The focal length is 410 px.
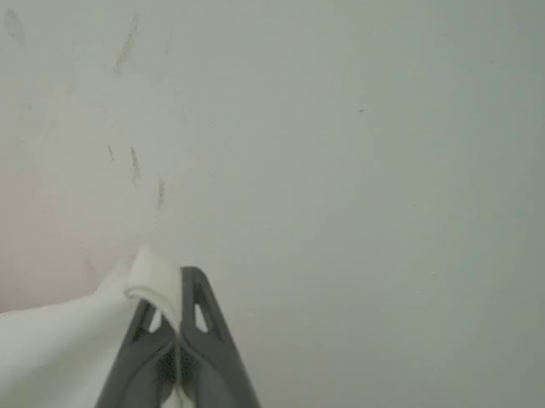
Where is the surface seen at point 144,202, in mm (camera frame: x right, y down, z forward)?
(-69, -1, 216)

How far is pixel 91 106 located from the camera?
200mm

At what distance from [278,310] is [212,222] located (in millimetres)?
62

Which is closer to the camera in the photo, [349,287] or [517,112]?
[517,112]

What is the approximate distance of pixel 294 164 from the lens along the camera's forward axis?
202 millimetres

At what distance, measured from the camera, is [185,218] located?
0.713ft

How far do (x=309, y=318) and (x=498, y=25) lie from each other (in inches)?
6.08

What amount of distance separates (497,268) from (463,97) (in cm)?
8.1

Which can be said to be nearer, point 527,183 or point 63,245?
point 527,183

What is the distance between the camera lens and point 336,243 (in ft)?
0.70

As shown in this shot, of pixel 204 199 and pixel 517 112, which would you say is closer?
pixel 517 112

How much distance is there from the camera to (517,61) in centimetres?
18.2

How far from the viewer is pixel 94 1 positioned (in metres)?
0.18

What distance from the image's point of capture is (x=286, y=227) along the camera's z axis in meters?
0.21

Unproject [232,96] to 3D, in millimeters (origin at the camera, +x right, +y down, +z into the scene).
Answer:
(-19, -50, 194)

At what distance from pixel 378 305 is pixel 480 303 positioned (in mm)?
45

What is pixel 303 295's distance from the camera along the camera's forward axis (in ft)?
0.74

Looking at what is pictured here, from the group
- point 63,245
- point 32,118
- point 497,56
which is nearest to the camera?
point 497,56

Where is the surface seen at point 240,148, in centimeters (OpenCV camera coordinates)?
(-1.6, -2.7, 20.2)

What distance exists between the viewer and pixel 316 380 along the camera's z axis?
244 millimetres

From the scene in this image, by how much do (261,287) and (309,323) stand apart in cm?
3.3

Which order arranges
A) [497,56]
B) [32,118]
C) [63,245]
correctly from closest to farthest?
[497,56] → [32,118] → [63,245]

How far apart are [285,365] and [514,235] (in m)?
0.13
